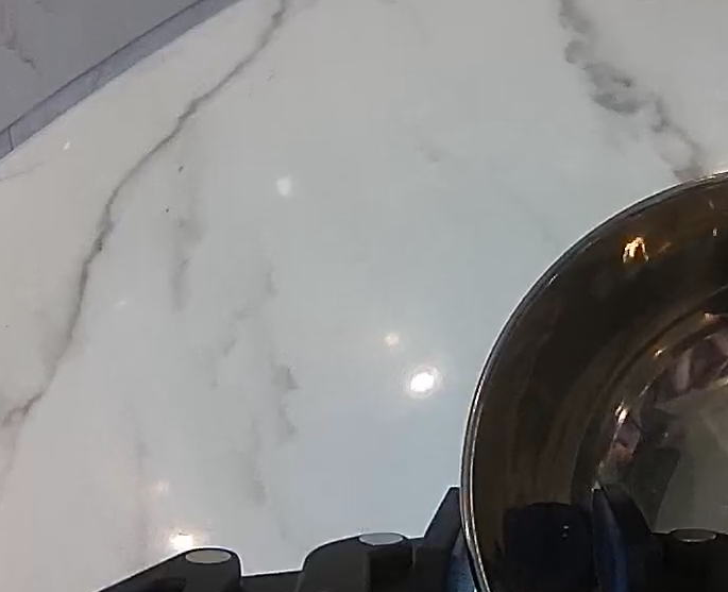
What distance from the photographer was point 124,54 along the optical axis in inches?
51.12

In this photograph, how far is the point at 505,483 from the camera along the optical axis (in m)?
0.14

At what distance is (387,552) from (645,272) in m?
0.08

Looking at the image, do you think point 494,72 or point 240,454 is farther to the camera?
point 494,72

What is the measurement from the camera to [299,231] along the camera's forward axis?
28.9 cm

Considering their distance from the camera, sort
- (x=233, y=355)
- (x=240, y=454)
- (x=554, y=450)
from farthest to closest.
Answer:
1. (x=233, y=355)
2. (x=240, y=454)
3. (x=554, y=450)

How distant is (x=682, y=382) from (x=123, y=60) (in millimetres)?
1309

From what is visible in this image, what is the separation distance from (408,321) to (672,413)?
0.327 ft

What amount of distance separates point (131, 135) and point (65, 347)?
0.387 feet

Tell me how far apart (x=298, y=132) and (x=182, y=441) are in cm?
13.8

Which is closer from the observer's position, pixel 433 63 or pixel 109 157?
pixel 433 63

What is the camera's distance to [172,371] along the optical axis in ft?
0.88

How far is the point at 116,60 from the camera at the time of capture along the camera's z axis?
129.8cm

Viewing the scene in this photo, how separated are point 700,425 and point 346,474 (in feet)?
0.33

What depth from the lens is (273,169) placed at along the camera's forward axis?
31.4 cm

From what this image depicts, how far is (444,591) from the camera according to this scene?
0.11m

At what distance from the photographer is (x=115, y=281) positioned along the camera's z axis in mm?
307

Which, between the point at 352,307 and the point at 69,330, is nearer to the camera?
the point at 352,307

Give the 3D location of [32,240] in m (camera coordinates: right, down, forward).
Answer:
(-0.155, -0.026, 0.346)

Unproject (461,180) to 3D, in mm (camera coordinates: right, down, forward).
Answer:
(34, -41, 277)

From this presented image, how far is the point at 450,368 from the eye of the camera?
234 mm

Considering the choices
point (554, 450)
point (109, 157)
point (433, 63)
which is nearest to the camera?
point (554, 450)

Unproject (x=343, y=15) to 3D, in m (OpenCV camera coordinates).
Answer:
(-0.014, -0.134, 0.368)
